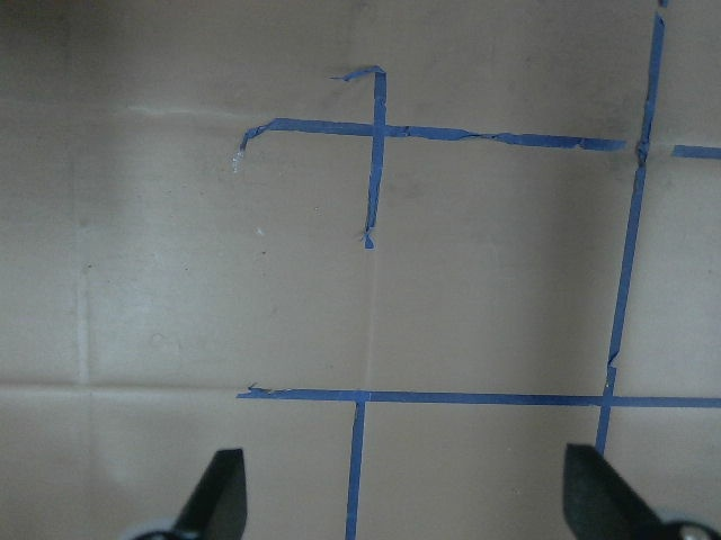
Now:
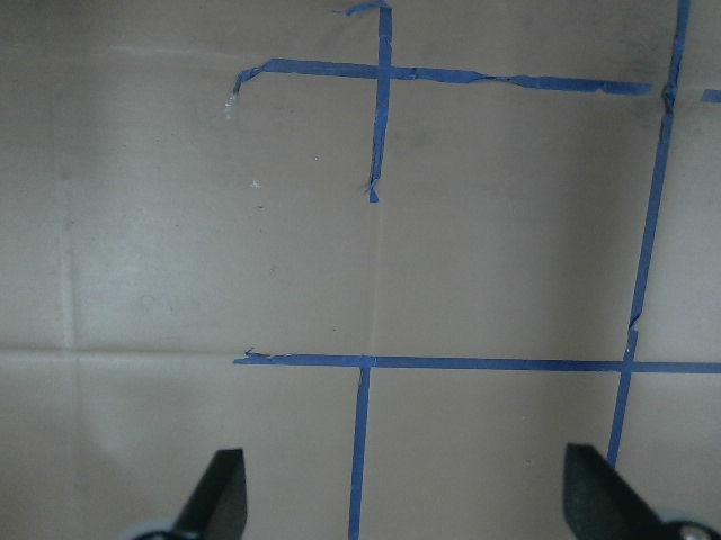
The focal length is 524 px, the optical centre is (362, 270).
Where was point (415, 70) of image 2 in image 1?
[407, 128]
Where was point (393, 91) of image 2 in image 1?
[387, 147]
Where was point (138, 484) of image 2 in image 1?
[144, 511]
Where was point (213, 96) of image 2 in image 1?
[222, 152]
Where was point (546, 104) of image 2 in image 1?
[528, 159]
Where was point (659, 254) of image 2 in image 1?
[635, 296]
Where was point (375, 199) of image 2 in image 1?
[370, 246]
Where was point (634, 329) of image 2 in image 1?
[613, 365]
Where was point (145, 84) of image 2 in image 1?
[160, 141]
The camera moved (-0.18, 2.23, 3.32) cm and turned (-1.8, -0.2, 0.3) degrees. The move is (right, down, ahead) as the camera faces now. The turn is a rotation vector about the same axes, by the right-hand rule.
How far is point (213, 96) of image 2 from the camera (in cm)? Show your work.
In image 1: (222, 152)
Lens distortion: small
Corrected for the turn = (222, 152) rotated by (1.8, 0.2, -0.3) degrees = (222, 135)
Shift in y = 135 - 96 = 39 px
Pixels from centre = 135 - 270 = -135 px
Depth = (focal length * move down - pixels from centre * move ahead) / shift = (524 * 2.23 - (-135) * 3.32) / 39 = (1168.52 - (-448.2)) / 39 = 1616.72 / 39 = 41.5 cm
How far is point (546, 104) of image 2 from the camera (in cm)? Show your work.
In image 1: (528, 159)
Lens distortion: small
Corrected for the turn = (528, 159) rotated by (1.8, 0.2, -0.3) degrees = (531, 141)
Shift in y = 141 - 104 = 37 px
Pixels from centre = 141 - 270 = -129 px
Depth = (focal length * move down - pixels from centre * move ahead) / shift = (524 * 2.23 - (-129) * 3.32) / 37 = (1168.52 - (-428.28)) / 37 = 1596.8 / 37 = 43.2 cm
